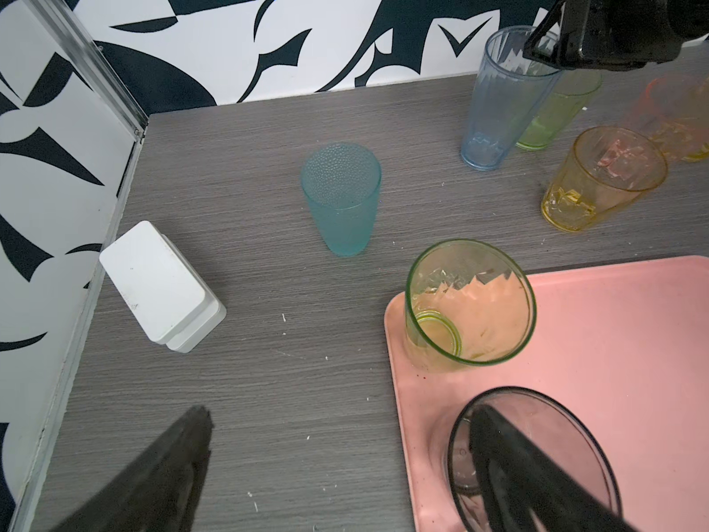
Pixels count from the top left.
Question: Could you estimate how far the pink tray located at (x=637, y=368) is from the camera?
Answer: approximately 317 mm

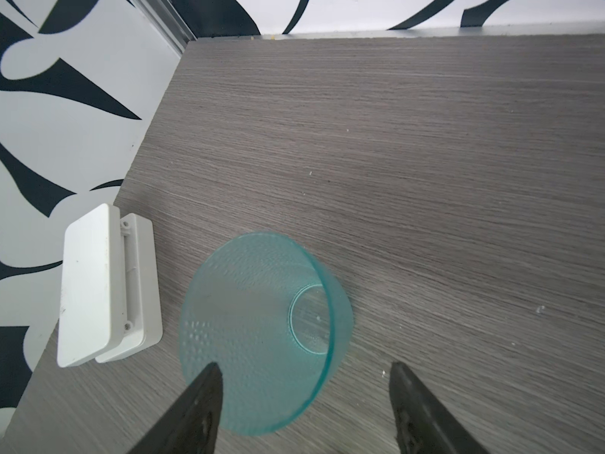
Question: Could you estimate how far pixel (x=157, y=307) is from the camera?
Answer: approximately 275 mm

